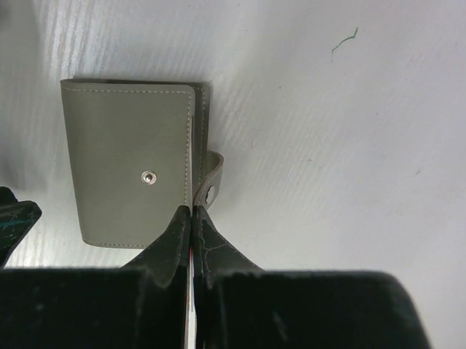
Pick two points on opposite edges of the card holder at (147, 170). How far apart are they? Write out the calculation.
True span: about 8.2 cm
Edges: (71, 168), (207, 149)
Span in pixels = sqrt((207 - 71)^2 + (168 - 149)^2) = 137 px
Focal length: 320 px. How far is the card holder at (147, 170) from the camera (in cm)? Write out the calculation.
Depth = focal length * true span / span in pixels = 320 * 8.2 / 137 = 19.2 cm
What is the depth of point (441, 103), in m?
0.19
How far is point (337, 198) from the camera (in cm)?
21.7
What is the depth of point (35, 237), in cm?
22.0
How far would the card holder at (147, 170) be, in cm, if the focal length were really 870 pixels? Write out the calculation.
Depth = focal length * true span / span in pixels = 870 * 8.2 / 137 = 52.1 cm
